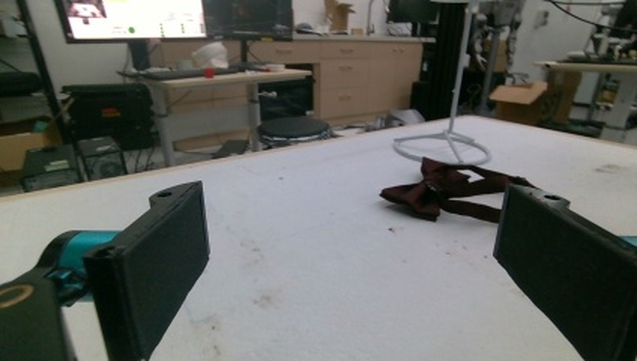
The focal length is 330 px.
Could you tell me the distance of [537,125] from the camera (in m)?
2.104

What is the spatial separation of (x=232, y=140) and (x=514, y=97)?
198.9 centimetres

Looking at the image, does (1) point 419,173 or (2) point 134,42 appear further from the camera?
(2) point 134,42

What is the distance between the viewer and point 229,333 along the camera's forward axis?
0.178 meters

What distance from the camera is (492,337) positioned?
177 millimetres

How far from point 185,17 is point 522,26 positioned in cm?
386.8

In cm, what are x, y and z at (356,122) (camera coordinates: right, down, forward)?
(38.8, -55.3, 319.9)

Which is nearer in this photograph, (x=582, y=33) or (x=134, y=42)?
(x=134, y=42)

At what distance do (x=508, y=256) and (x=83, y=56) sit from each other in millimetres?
3110

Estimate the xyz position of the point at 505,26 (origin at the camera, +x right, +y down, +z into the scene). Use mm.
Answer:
(1985, -1608, 3401)

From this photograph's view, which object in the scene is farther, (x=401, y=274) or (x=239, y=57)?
(x=239, y=57)

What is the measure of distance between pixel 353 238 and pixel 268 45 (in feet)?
8.203

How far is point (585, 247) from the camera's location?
0.066 m

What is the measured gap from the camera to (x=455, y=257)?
9.52 inches

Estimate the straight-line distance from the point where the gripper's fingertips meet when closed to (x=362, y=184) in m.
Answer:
0.259

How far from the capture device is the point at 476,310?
0.195 meters

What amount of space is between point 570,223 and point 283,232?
223 millimetres

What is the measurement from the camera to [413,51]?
3265 mm

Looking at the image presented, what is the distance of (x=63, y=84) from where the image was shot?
7.975 ft

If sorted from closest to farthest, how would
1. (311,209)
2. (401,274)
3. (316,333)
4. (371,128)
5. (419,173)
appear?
1. (316,333)
2. (401,274)
3. (311,209)
4. (419,173)
5. (371,128)

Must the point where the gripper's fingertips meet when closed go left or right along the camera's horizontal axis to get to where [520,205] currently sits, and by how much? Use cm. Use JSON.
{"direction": "right", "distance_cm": 4.3}

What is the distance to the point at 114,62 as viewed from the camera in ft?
8.313

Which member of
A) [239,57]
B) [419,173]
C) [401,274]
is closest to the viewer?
[401,274]

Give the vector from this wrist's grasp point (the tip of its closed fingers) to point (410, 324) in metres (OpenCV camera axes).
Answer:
(0.043, 0.076, 0.072)

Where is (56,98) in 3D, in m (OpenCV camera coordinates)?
(-1.774, -0.546, 2.191)

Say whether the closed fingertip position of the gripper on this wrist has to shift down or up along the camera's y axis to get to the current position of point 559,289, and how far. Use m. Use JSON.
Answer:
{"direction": "down", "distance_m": 0.018}

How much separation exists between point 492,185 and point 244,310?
0.883 ft
